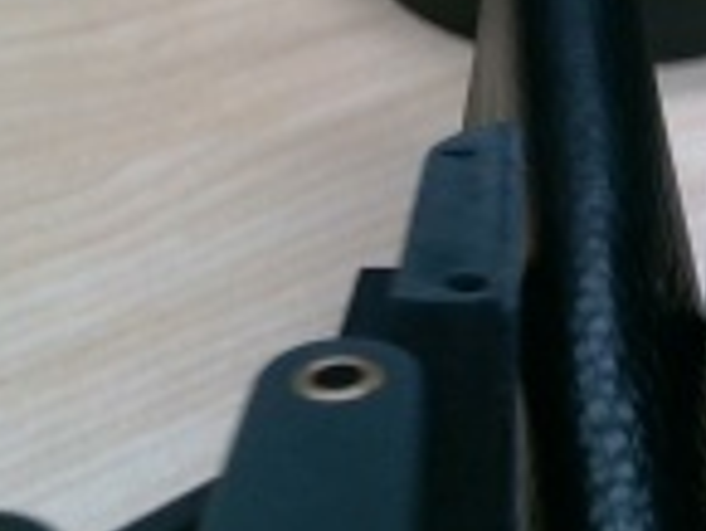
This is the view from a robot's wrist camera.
the black case seen at (x=581, y=60) camera distance = 0.135 meters.
the spot at (x=479, y=246) camera distance = 0.083 meters.
the spot at (x=216, y=207) camera distance = 0.249 meters.
the spot at (x=635, y=518) camera distance = 0.079 meters.
